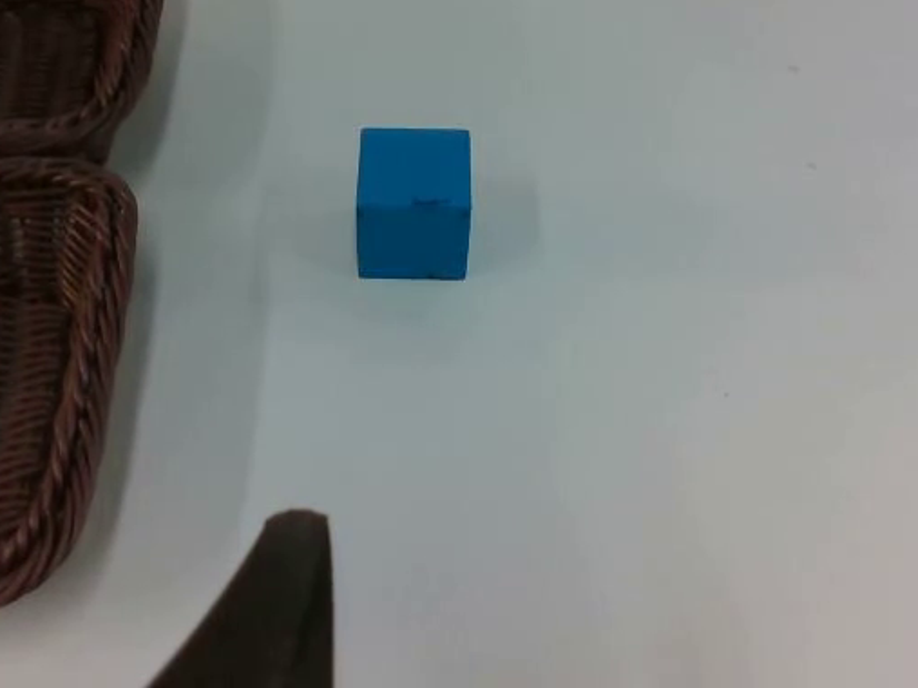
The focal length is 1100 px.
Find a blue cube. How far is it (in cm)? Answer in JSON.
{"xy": [411, 171], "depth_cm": 47.5}
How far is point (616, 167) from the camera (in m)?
0.545
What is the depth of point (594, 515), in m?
0.422
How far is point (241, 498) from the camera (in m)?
0.428
